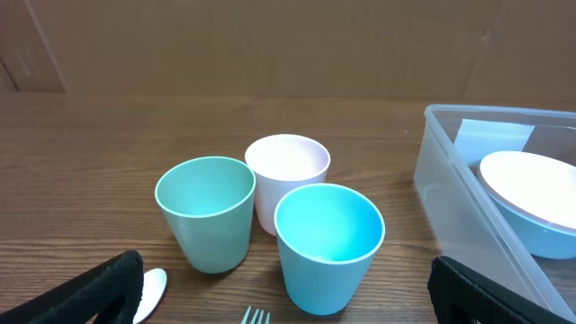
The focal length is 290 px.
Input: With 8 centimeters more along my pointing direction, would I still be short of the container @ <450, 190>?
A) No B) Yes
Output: B) Yes
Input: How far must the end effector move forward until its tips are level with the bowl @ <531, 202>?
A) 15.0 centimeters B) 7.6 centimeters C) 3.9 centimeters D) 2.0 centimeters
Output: A) 15.0 centimeters
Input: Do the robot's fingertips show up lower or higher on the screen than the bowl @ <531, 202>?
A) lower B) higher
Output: A) lower
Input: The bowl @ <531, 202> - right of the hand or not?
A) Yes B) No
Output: A) Yes
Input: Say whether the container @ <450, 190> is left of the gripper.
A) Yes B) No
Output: B) No
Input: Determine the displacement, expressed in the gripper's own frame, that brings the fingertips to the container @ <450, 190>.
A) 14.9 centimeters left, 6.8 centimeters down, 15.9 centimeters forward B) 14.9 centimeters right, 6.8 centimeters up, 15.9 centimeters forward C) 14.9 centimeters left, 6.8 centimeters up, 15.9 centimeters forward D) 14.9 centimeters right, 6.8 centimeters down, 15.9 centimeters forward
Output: D) 14.9 centimeters right, 6.8 centimeters down, 15.9 centimeters forward
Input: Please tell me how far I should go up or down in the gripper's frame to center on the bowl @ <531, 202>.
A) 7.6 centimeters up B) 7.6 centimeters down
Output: B) 7.6 centimeters down
